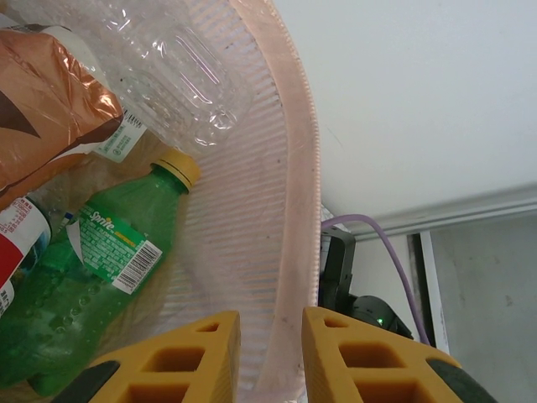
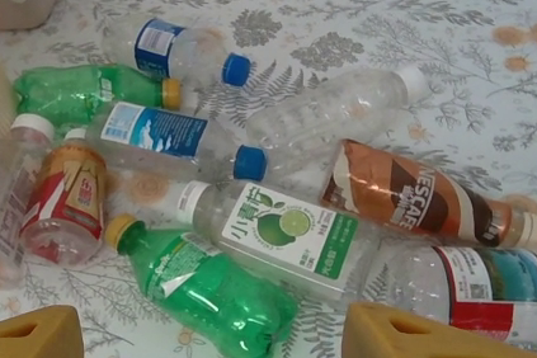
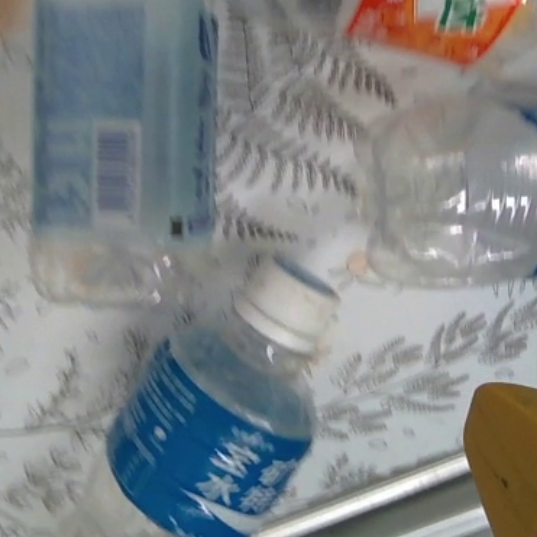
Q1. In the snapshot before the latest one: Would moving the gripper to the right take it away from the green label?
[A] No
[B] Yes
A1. A

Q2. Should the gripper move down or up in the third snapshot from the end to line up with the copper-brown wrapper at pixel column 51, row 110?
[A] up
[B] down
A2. A

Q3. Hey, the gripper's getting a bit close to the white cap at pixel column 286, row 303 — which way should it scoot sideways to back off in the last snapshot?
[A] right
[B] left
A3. B

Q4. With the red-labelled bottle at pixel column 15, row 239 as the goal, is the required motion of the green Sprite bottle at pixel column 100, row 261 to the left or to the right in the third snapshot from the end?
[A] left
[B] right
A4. A

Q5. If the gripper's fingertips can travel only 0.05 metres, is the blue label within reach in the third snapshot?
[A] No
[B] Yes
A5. A

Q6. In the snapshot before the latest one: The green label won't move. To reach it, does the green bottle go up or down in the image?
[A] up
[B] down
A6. A

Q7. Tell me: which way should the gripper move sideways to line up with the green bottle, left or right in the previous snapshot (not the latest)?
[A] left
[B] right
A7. B

